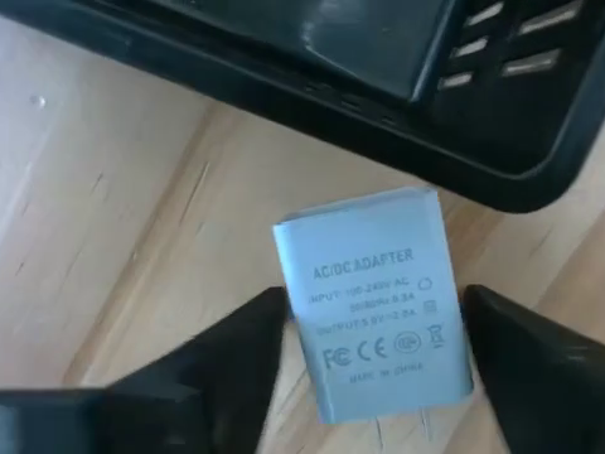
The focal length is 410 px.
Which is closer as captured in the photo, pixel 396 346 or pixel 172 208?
pixel 396 346

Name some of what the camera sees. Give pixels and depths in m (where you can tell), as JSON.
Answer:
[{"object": "grey-blue adapter", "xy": [373, 309], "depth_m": 0.081}, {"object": "black tray", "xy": [463, 114]}]

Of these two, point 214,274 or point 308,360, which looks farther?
point 214,274

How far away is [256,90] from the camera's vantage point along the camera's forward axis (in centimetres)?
4.6

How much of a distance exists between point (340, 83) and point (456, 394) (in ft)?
0.238

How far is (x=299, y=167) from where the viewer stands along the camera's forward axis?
10.1 cm

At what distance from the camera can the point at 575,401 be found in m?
0.059

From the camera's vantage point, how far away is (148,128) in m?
0.102

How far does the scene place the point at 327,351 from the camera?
0.272ft

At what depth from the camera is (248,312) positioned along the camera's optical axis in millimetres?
87

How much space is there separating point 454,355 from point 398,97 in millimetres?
58

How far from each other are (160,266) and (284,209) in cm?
3.6

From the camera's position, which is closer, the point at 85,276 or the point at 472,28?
the point at 472,28

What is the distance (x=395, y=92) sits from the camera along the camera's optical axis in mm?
93

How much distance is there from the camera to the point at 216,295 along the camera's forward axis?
0.358 feet

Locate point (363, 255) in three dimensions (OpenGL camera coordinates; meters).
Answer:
(0.012, -0.006, -0.079)

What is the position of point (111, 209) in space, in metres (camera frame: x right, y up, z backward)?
(-0.048, 0.004, -0.107)

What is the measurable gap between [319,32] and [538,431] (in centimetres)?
9.3
